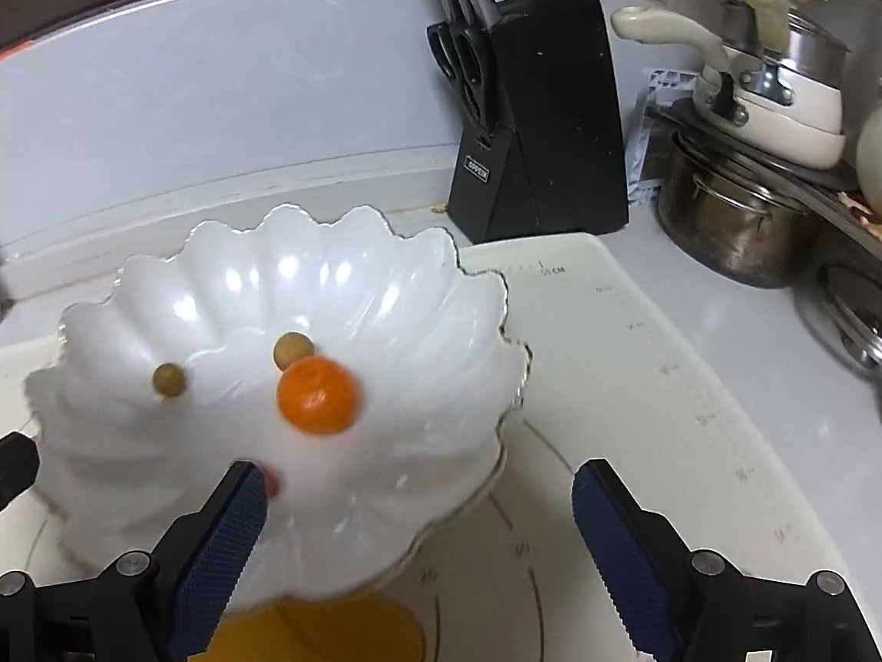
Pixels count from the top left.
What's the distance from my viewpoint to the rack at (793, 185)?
12 in.
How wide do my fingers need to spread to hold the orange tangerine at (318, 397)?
2 in.
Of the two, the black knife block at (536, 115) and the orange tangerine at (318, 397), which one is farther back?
The black knife block.
